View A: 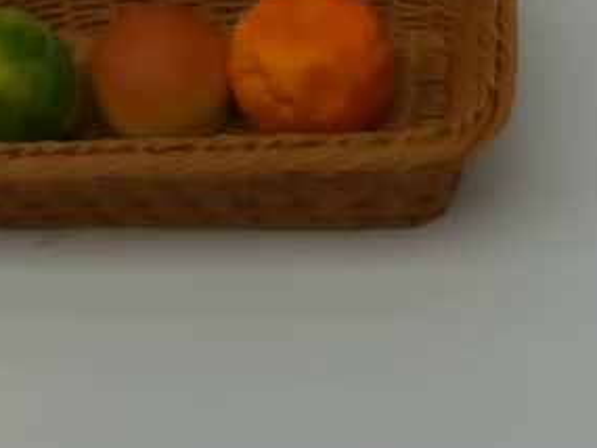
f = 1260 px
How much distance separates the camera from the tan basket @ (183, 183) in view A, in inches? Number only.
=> 20.6
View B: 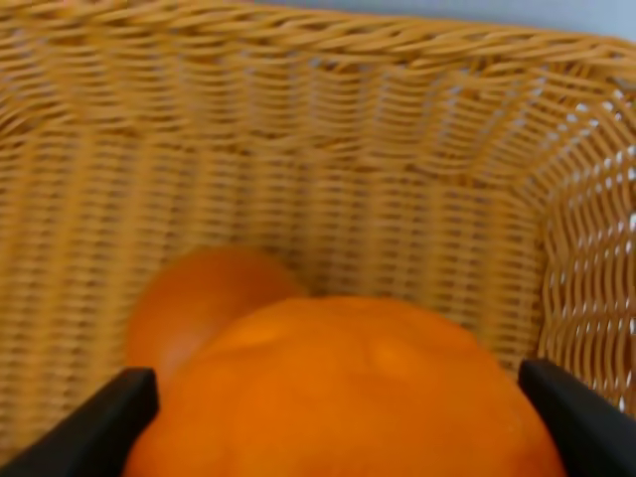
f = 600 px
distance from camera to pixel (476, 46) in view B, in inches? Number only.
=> 8.1
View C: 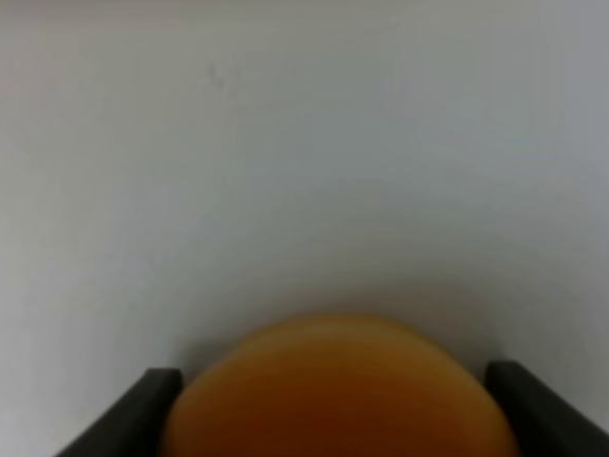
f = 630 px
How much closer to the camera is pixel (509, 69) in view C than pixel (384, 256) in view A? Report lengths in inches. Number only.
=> 16.5
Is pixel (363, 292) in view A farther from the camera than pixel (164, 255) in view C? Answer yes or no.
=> Yes.
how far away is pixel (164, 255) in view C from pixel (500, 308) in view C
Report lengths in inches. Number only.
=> 2.8
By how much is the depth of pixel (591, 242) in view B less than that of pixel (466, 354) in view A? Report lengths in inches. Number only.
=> 10.3
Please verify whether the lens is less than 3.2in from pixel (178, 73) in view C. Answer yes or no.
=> No.
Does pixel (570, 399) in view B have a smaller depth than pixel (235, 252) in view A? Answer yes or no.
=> Yes.
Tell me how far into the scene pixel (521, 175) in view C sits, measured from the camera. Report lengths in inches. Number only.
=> 4.9
